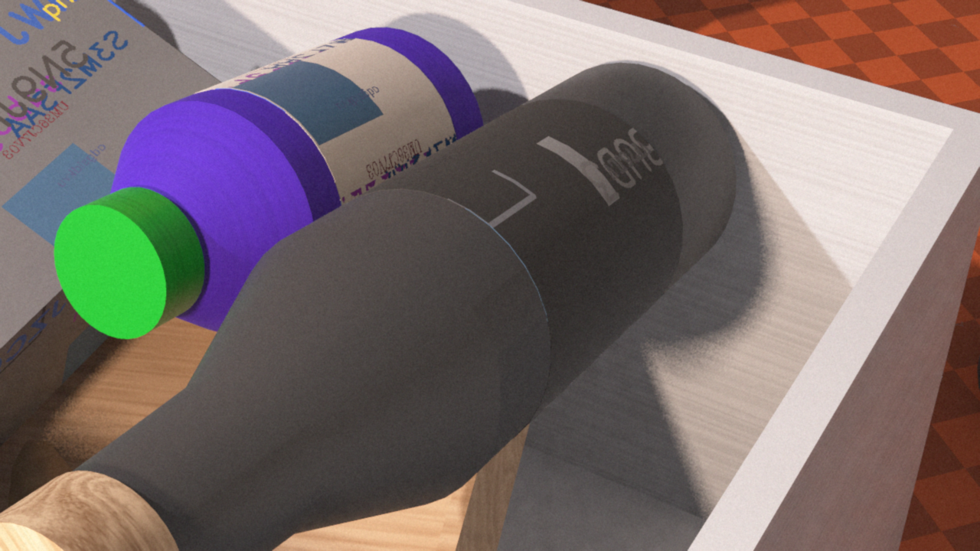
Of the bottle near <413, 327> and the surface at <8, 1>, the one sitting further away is the surface at <8, 1>.
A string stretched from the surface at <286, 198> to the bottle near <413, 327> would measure 7.2 centimetres.
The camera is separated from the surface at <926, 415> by 42.9 centimetres.
